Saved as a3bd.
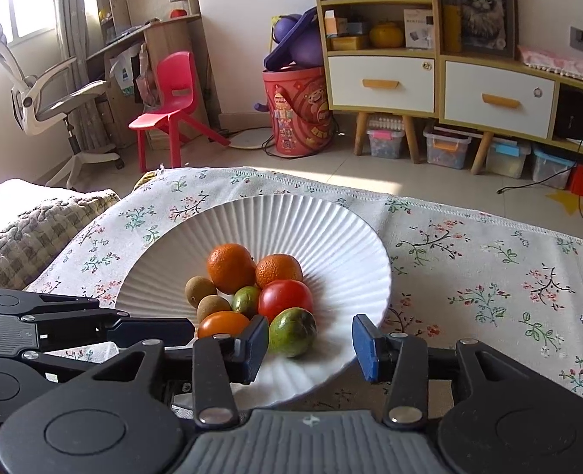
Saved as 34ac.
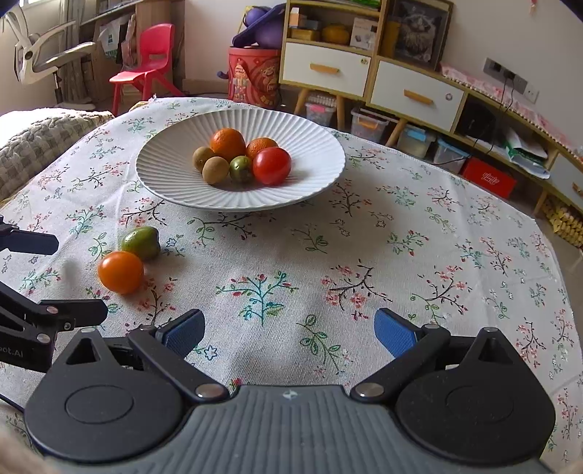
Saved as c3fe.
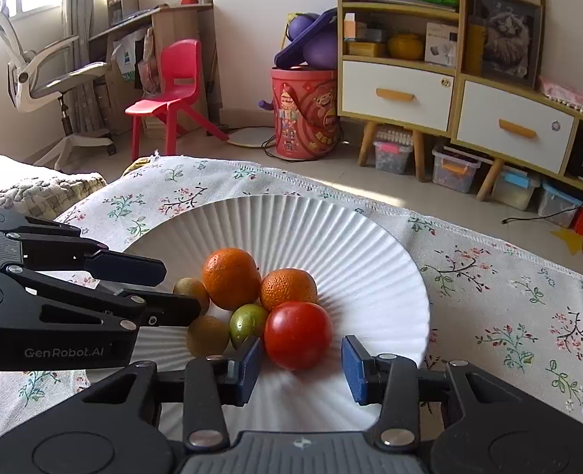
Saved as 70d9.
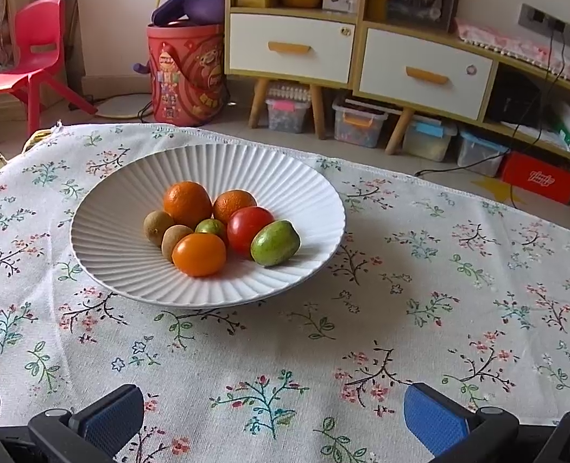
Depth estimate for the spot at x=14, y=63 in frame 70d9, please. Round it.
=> About 48 inches
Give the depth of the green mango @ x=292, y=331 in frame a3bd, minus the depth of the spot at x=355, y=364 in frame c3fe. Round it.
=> 3 inches
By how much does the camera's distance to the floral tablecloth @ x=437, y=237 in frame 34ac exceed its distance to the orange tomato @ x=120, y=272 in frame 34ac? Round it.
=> About 4 inches
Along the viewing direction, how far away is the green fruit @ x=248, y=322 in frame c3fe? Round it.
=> About 7 inches
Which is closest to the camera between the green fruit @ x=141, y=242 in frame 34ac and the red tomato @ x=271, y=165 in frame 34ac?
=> The green fruit
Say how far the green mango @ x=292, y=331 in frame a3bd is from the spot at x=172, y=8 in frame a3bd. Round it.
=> About 78 inches
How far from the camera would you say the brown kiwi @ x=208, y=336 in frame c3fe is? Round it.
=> About 7 inches
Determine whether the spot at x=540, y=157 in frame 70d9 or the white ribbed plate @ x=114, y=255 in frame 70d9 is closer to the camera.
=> The white ribbed plate @ x=114, y=255 in frame 70d9
